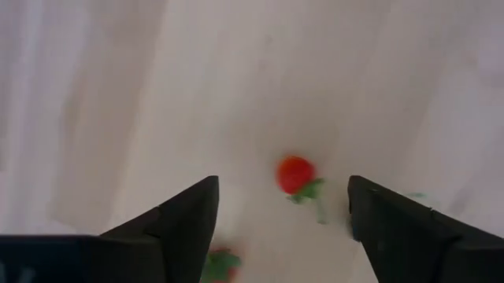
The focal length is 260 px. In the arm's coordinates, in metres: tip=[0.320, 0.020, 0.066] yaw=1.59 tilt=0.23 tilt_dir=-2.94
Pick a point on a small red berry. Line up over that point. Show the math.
Small red berry: at (295, 173)
Spot straight below the gripper: (273, 158)
Gap right in the picture ≈ 0.015 m
Gap up in the picture ≈ -0.008 m
Picture right, in the arm's axes = (cos(yaw), sin(yaw)) = (cos(1.59), sin(1.59)) = (-0.019, 1.000)
Picture up, in the arm's axes = (-sin(yaw), cos(yaw)) = (-1.000, -0.019)
Move = gap right × picture right + gap up × picture up = 0.015 × (-0.019, 1.000) + (-0.008) × (-1.000, -0.019) = (0.008, 0.015) m
New position = tip + move = (0.320, 0.020) + (0.008, 0.015) = (0.328, 0.035) m
Length of the move = √(0.008² + 0.015²) = 0.017 m
Lined up already (within 0.02 m)? 0.017 < 0.02, so yes
